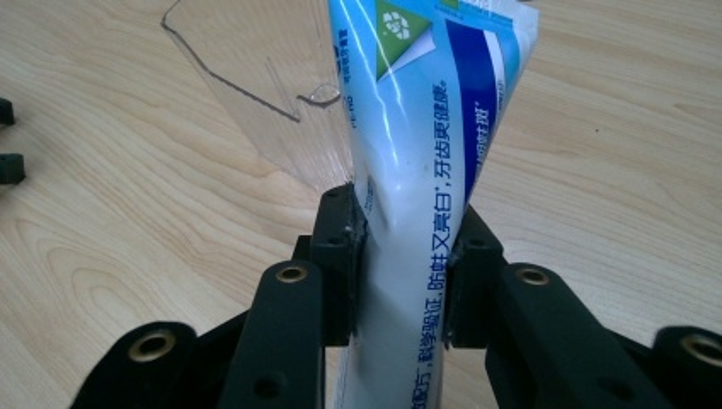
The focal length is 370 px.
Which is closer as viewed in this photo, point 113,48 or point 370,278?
point 370,278

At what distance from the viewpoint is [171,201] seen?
254 millimetres

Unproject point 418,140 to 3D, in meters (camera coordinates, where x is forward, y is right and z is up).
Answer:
(0.074, 0.012, 0.013)

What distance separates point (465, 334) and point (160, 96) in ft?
1.041

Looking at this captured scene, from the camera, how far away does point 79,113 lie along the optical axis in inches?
12.35

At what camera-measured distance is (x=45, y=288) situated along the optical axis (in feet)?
0.781

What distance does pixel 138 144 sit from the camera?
285 millimetres

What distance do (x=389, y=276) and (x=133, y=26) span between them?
0.412 metres

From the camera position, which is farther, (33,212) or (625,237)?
(33,212)

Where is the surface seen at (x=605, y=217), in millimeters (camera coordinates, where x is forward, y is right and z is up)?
(204, 136, -7)

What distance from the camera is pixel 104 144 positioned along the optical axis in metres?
0.291

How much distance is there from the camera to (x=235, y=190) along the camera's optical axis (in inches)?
9.84

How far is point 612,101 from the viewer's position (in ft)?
0.782

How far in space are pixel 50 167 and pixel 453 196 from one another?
34.0 cm

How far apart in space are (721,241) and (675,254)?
0.024m

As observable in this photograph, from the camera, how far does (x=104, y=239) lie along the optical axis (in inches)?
9.78

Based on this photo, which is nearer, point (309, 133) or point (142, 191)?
point (309, 133)

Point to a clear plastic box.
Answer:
(264, 94)
